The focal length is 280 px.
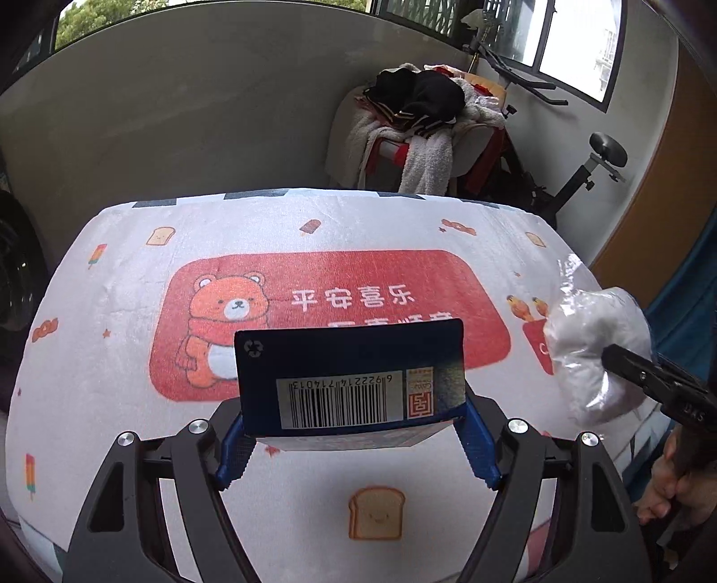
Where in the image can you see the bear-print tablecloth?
[112, 341]

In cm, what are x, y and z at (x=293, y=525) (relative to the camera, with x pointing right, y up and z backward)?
(-4.4, -15.9, -14.1)

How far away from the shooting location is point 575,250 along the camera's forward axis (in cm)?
114.8

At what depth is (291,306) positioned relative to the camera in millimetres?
271

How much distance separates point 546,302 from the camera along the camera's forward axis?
0.337 meters

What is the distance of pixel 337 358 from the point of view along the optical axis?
8.1 centimetres

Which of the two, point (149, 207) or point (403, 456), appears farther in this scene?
point (149, 207)

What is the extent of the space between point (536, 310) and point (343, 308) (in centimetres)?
26.3

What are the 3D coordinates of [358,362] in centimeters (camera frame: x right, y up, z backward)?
(0.0, -1.9, -8.2)

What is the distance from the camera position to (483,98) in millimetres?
769

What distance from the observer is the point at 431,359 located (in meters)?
0.086

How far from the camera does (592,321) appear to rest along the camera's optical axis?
5.58 inches

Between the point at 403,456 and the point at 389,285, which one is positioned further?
the point at 389,285

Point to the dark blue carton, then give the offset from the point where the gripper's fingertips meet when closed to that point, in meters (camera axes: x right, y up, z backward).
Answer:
[350,372], offset (-0.002, 0.012, 0.049)

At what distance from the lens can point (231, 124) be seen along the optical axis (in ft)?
2.567

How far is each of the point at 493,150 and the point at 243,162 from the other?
1020 millimetres

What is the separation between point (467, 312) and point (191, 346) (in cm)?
29.3

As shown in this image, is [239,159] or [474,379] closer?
[474,379]

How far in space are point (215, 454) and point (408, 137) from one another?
3.456ft
